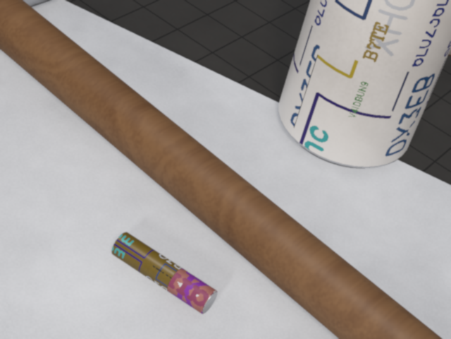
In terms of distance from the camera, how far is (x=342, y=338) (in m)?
0.364

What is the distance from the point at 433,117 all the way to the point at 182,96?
133 millimetres

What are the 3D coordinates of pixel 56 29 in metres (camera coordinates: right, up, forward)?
(-0.078, 0.064, 0.447)

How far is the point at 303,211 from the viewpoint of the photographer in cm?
42.6

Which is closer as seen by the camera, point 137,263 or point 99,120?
point 137,263

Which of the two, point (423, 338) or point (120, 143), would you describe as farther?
point (120, 143)

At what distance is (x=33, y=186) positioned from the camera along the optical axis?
403mm

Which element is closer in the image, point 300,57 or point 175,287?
point 175,287

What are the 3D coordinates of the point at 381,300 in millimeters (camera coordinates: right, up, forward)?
(58, -48, 360)

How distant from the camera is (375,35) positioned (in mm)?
403

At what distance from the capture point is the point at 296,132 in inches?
17.79

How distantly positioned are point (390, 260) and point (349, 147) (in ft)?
0.189

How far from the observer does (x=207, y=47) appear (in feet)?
1.663

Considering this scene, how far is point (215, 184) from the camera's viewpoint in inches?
15.38

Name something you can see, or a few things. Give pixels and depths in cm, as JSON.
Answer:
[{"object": "battery", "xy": [164, 272], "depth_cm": 37.0}]

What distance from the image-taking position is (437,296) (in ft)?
1.324

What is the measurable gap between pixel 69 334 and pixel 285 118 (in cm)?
16.0

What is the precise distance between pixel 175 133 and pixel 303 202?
0.067 m
